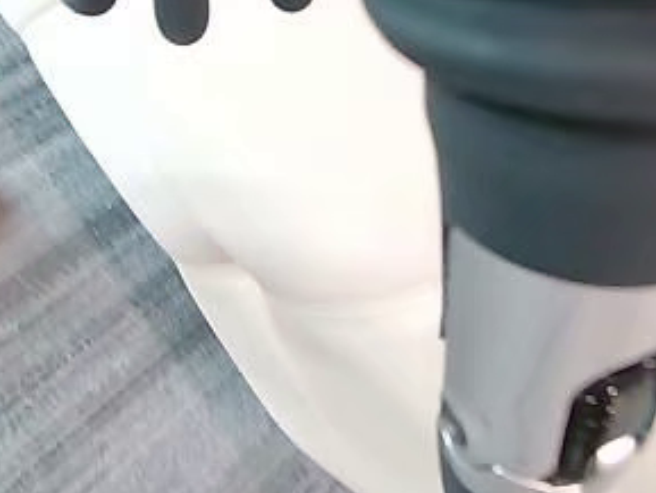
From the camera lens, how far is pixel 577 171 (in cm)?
6.7

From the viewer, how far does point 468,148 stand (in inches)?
2.80

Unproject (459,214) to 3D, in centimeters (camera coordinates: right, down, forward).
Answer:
(1.4, -0.4, 7.7)

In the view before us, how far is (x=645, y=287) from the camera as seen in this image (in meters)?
0.072

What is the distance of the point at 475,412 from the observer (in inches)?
3.37

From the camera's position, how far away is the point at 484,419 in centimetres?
8.5

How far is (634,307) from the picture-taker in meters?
0.073

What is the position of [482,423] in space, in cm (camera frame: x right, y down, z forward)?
(1.8, 2.0, 8.5)

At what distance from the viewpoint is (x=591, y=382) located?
0.077 m

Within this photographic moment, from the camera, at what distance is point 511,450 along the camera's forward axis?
0.084 meters

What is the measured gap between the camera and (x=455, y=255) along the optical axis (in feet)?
0.266

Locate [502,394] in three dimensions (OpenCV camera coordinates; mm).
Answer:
(20, 16, 82)

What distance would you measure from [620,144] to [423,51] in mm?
21
